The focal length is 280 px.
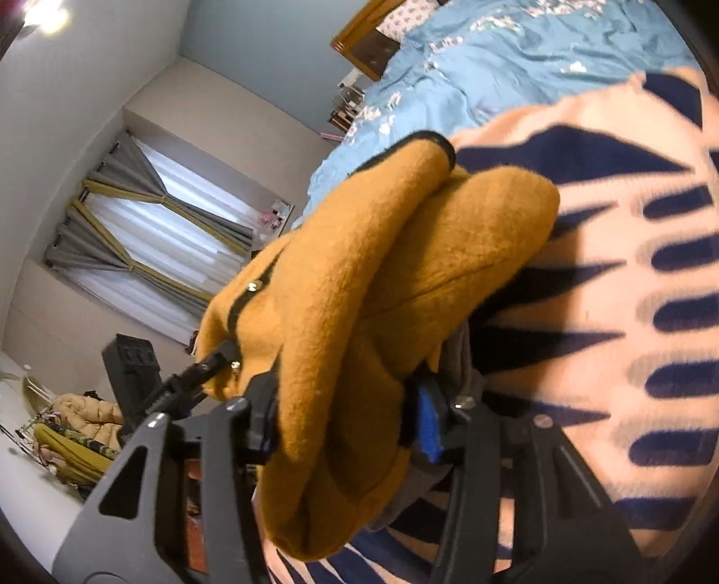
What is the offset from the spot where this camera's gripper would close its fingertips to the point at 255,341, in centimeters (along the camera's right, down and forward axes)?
(-5.8, -0.1, 3.1)

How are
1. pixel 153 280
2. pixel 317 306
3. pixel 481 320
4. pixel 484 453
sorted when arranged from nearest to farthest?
1. pixel 484 453
2. pixel 317 306
3. pixel 481 320
4. pixel 153 280

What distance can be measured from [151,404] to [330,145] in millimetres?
2795

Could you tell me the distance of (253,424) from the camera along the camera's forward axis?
0.233 ft

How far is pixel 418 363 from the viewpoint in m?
0.092

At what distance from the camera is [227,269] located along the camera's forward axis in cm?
233.6

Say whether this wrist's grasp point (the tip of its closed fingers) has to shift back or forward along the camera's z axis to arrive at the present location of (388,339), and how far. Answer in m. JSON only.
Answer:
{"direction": "back", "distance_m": 0.040}

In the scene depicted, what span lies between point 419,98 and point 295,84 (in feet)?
6.495

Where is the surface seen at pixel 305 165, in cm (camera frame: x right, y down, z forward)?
(-39.5, -108.6, 238.5)

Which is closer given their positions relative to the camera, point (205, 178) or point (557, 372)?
point (557, 372)

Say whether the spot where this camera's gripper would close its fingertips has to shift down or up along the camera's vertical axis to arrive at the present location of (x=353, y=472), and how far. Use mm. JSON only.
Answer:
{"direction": "down", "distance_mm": 30}

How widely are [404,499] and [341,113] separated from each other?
2.294m

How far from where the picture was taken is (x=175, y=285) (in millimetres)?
2005

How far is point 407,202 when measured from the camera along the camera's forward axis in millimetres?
94

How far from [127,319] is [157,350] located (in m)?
0.452

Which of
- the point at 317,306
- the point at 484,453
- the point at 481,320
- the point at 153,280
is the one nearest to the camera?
the point at 484,453

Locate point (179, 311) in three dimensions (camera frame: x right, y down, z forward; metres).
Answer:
(-1.432, 0.247, 2.035)

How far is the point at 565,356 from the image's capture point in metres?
0.099

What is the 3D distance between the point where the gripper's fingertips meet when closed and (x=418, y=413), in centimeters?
5.2

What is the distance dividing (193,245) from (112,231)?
827 millimetres

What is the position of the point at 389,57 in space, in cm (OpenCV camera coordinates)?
(27.4, -148.0, 135.9)

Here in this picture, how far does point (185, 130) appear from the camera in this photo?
178.8 centimetres

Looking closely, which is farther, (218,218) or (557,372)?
(218,218)

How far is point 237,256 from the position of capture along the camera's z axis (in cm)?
239.4

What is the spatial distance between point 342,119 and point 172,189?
5.333 ft

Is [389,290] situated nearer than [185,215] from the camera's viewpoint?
Yes

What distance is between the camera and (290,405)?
7.4cm
